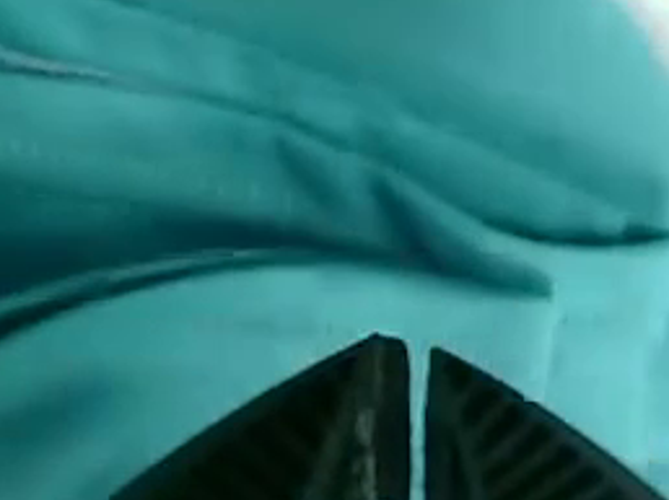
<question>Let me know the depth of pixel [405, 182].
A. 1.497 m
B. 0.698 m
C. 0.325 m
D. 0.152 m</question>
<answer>D. 0.152 m</answer>
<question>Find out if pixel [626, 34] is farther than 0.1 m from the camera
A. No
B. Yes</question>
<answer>B. Yes</answer>
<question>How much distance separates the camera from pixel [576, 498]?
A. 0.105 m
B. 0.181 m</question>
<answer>A. 0.105 m</answer>
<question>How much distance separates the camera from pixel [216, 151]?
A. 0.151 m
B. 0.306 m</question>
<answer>A. 0.151 m</answer>
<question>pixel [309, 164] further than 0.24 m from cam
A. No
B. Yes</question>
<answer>A. No</answer>
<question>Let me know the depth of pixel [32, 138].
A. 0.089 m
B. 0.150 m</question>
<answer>B. 0.150 m</answer>
